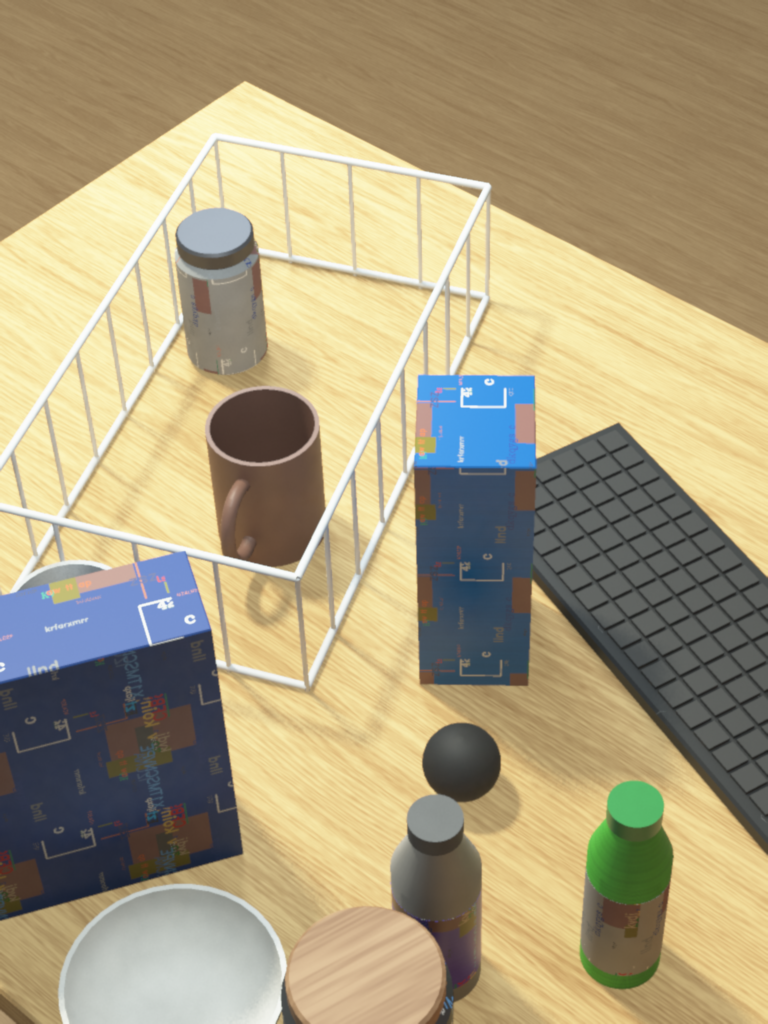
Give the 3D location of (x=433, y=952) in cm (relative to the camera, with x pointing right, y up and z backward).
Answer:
(2.5, -22.3, -101.8)

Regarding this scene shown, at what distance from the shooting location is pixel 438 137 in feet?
10.209

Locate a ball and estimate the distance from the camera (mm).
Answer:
(461, 762), 1208 mm

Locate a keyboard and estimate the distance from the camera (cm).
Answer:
(662, 607), 132.3 cm

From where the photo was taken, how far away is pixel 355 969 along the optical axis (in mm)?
1012

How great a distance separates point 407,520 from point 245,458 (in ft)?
0.397

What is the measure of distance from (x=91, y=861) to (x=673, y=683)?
38.2 centimetres

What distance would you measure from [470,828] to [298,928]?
124mm

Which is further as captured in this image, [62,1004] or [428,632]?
[428,632]

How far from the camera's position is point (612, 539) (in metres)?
1.365

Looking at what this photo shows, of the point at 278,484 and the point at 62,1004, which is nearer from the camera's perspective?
the point at 62,1004

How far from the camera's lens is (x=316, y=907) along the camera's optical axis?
1.193 metres

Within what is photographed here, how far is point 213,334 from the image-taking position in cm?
147.8

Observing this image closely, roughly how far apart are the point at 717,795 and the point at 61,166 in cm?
210.3

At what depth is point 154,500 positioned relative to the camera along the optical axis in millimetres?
1427

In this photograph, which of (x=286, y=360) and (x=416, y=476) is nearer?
(x=416, y=476)

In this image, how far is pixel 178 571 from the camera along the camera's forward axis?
109.4cm

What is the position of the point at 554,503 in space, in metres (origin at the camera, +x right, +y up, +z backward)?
(0.118, 0.006, -1.394)

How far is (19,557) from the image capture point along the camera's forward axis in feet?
4.570
